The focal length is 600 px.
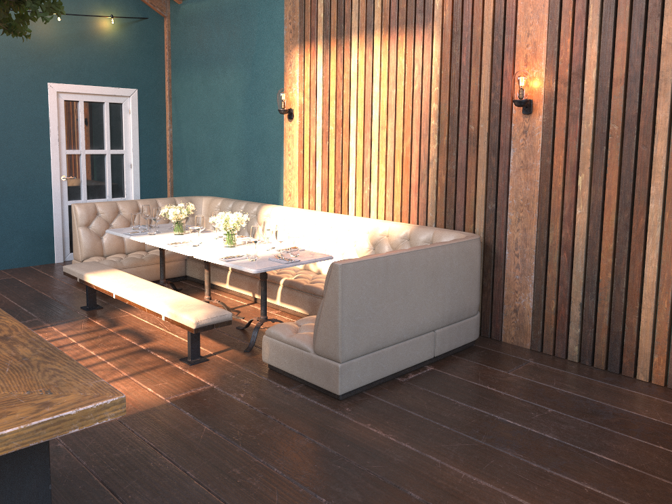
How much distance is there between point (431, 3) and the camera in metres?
4.88

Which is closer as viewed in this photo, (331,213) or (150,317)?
(150,317)

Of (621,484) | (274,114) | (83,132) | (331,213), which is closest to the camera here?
(621,484)

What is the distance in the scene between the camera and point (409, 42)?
5092 millimetres

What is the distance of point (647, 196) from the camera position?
391 centimetres

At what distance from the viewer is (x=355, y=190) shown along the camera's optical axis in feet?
19.0

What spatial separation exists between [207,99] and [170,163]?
4.10 feet

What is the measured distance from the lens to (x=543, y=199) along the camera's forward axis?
4.41 metres

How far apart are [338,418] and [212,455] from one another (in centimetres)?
76

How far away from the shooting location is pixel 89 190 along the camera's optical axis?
7.72 metres

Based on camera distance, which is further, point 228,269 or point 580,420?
point 228,269

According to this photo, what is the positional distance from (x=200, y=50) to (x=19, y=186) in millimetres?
2734

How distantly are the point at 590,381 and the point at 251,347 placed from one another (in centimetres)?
240

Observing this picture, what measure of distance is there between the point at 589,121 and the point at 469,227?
1.26 m

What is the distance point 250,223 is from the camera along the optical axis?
6636 mm

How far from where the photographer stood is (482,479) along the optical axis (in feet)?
9.54

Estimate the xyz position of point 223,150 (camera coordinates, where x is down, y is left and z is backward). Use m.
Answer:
(-1.27, 1.41, -7.42)

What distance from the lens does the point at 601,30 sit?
13.1ft

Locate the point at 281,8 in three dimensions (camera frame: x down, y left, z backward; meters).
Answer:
(-2.63, 0.59, -6.33)

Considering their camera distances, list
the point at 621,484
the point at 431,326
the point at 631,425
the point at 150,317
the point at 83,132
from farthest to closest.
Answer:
the point at 83,132 > the point at 150,317 > the point at 431,326 > the point at 631,425 > the point at 621,484

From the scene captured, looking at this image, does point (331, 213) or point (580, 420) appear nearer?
point (580, 420)

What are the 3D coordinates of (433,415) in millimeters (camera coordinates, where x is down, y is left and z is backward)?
(946, -568, -3549)

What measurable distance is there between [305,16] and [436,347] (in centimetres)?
366
